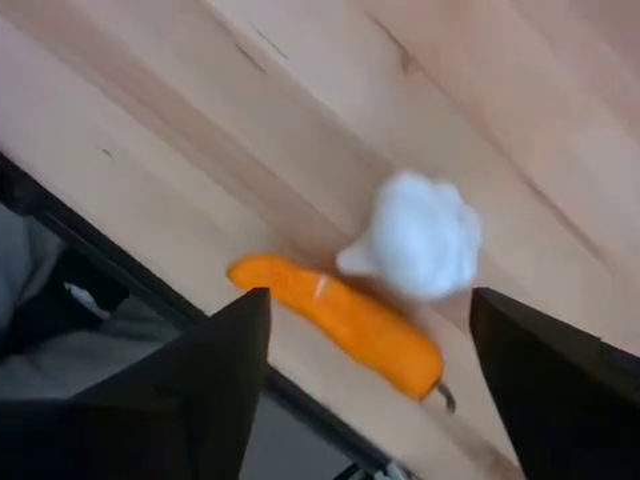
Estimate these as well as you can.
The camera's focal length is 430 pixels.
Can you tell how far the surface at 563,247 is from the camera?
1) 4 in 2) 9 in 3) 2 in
2
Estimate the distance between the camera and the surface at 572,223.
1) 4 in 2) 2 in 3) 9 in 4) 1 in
3
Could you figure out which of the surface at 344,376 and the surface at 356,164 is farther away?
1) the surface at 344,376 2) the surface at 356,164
1
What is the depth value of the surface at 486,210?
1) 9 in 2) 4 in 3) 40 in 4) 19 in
1
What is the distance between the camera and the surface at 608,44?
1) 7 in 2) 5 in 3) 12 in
1
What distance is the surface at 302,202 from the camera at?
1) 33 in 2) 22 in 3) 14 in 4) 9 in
4
